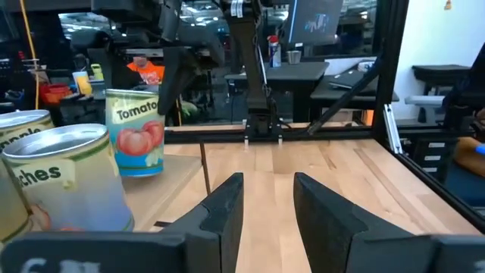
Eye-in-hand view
Along the direction of approach, how far does the can at (59,160) lie ahead of the tips?
Answer: 2.2 inches
Is the can at (59,160) located at the right of the gripper, in this picture? Reply YES or NO.
Answer: NO
